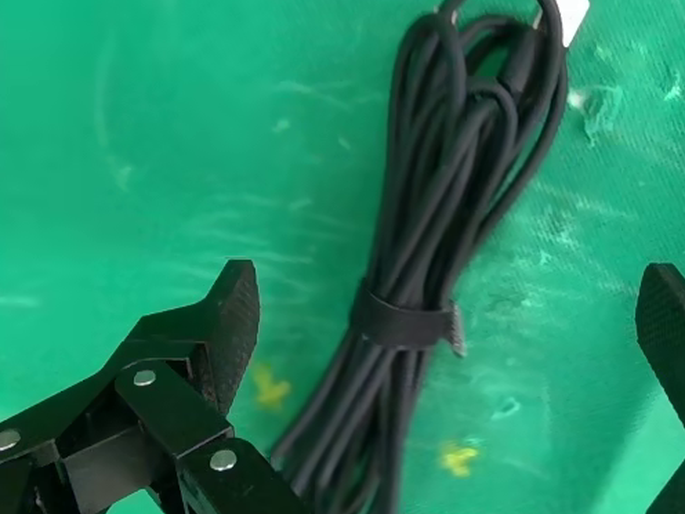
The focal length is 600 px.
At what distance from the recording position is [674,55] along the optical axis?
153mm

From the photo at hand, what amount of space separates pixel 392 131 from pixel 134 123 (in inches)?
2.93

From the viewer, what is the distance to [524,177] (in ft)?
0.522

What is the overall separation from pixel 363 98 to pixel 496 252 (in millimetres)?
59

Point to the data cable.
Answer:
[437,236]

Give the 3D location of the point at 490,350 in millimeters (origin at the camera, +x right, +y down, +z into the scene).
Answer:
(46, 29, 182)

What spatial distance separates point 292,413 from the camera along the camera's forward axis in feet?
0.643

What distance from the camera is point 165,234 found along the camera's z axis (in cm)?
18.6

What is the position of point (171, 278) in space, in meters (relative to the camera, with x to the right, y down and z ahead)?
(-0.051, 0.006, 0.189)

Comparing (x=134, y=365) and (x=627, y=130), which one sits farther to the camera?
(x=627, y=130)

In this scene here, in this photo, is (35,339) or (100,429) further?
(35,339)

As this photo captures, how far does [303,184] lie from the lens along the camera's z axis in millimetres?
177

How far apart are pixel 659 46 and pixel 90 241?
0.569 ft

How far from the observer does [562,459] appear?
188 mm

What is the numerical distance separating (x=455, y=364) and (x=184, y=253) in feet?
0.291

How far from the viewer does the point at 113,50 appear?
17.4 cm

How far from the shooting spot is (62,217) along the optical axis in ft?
0.620

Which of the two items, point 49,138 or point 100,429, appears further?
point 49,138
